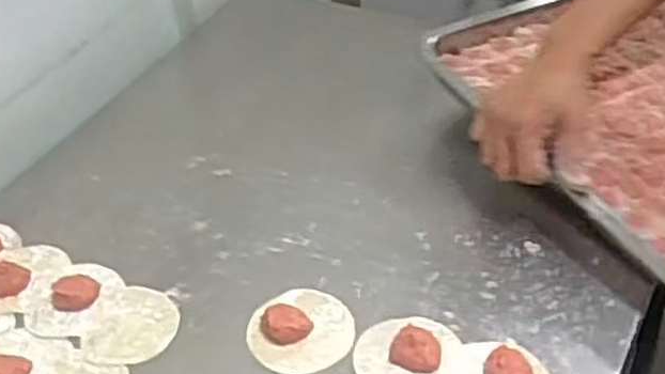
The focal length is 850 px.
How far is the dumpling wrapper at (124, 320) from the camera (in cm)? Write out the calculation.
Edges: (83, 336), (175, 336)
Real span ≈ 7.7 cm
Span in the image = 175 - 83 = 92 px
Depth = focal length · real span / span in the image = 850 · 7.7 / 92 = 71.1 cm
